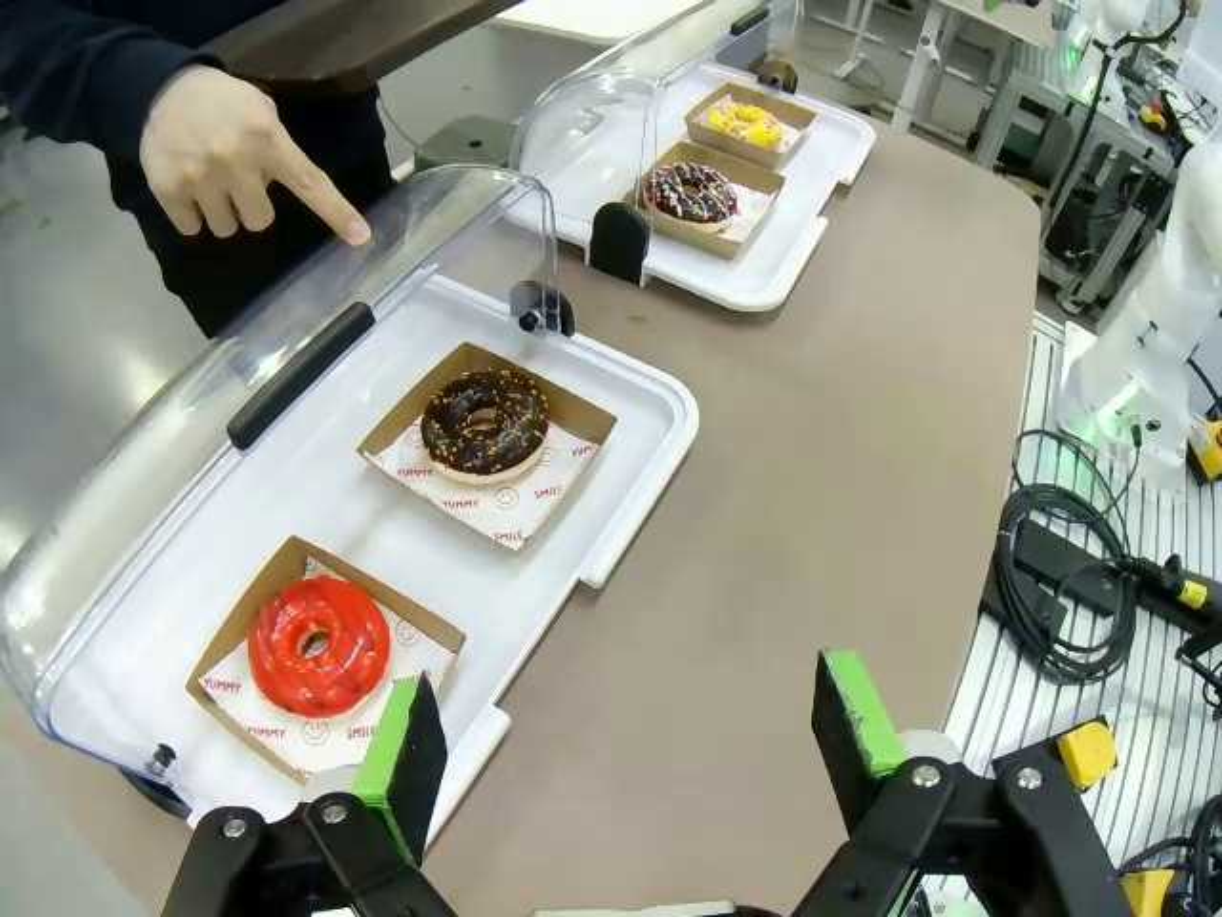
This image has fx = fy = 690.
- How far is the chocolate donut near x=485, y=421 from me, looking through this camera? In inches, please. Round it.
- 19 inches.
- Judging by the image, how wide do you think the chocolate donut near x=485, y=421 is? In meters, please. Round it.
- 0.09 meters.
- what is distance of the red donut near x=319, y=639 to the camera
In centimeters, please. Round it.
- 40 centimeters.
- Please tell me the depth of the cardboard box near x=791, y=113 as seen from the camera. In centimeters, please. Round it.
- 80 centimeters.
